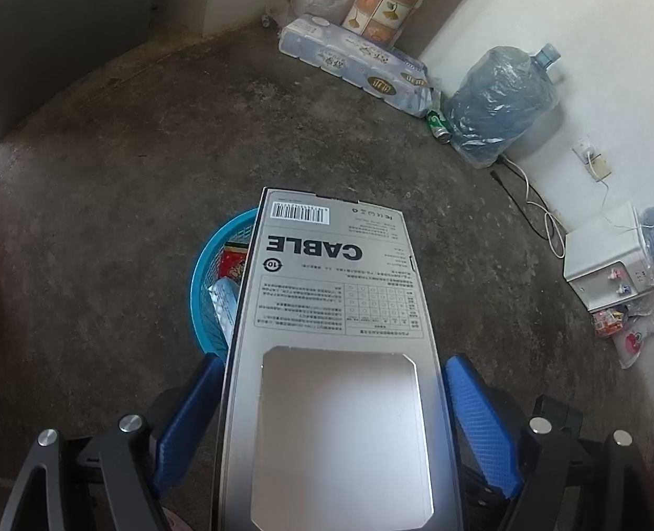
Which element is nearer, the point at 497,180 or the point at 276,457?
the point at 276,457

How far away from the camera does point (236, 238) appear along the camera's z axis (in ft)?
1.35

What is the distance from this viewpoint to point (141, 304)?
1.665 feet

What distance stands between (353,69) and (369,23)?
201mm

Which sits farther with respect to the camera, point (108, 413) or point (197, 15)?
point (197, 15)

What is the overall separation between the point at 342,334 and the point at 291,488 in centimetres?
5.5

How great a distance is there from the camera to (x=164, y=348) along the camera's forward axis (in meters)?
0.50

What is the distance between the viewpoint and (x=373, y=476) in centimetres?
7.6

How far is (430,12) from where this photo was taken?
835 millimetres

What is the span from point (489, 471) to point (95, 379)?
59.5 centimetres

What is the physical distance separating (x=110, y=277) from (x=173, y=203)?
19.4 centimetres

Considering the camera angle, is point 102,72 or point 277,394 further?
point 102,72

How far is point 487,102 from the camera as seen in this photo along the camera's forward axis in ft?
2.61

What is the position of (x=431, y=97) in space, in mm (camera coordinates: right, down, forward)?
(335, -548, 909)

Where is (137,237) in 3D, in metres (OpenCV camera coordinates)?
(-0.363, -0.057, 0.541)

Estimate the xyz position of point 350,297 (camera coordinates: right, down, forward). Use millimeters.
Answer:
(9, 12, 124)

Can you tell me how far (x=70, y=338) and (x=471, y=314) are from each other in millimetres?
889

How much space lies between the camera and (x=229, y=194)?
2.090 ft

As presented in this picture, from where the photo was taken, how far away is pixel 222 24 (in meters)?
0.78

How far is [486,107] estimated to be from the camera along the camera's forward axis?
80.6cm

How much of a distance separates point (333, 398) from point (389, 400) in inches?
0.72

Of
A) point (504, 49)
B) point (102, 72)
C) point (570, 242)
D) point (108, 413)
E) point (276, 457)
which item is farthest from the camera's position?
point (570, 242)

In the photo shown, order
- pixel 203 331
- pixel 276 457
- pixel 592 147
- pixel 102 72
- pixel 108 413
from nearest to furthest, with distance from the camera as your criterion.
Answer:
pixel 276 457 → pixel 203 331 → pixel 108 413 → pixel 102 72 → pixel 592 147
